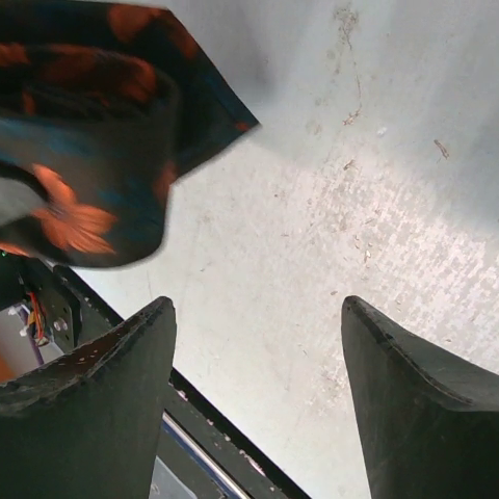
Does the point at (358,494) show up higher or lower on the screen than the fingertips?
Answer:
lower
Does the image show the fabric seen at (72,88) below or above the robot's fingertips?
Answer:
above
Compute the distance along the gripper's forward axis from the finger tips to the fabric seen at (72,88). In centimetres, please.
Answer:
5.8 cm
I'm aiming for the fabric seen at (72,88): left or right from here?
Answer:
left
